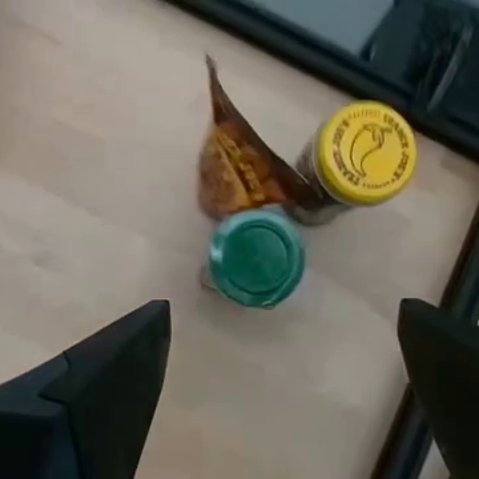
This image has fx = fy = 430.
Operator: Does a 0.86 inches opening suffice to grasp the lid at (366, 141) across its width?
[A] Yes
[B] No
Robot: [B]
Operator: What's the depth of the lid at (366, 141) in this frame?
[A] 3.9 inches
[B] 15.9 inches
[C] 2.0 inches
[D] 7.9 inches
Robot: [D]
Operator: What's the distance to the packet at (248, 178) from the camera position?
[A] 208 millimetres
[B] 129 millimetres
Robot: [A]
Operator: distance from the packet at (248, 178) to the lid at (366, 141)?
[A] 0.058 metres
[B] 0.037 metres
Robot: [A]
